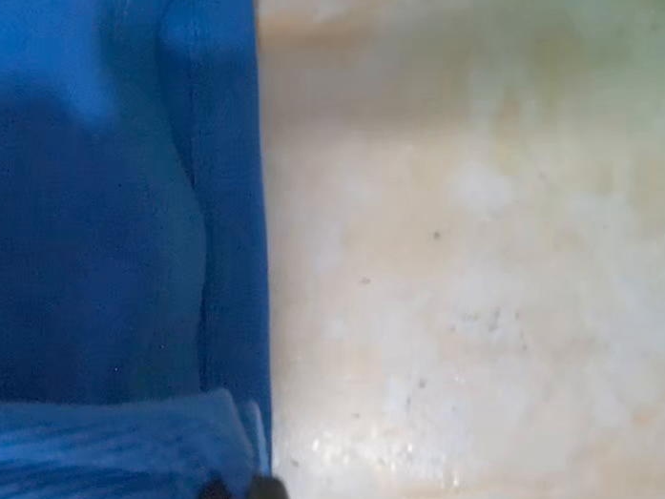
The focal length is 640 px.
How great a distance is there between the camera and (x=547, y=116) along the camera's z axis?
7.02 inches

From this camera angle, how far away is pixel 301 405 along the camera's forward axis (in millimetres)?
188

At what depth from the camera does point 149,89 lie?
155mm

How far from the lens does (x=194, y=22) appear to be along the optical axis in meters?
0.154

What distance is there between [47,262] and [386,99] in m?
0.097

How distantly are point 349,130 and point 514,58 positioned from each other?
4.6 cm

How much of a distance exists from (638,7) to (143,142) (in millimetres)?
132

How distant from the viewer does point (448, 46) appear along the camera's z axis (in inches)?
6.67

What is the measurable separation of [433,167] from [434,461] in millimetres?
80

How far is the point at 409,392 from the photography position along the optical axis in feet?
0.630

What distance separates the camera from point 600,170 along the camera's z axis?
0.605ft

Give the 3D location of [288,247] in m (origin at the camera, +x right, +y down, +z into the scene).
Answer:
(-0.013, -0.001, 0.176)

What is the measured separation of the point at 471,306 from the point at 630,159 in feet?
0.183

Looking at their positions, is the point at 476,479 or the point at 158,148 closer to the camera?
the point at 158,148

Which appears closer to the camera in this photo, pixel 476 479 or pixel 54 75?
pixel 54 75

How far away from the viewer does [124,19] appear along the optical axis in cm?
14.7

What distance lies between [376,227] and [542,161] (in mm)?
47

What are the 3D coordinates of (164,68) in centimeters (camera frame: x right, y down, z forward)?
(-4.3, -4.3, 15.5)

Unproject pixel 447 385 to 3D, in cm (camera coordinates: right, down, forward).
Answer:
(3.1, 3.5, 19.3)

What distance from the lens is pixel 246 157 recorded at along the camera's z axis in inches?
6.42
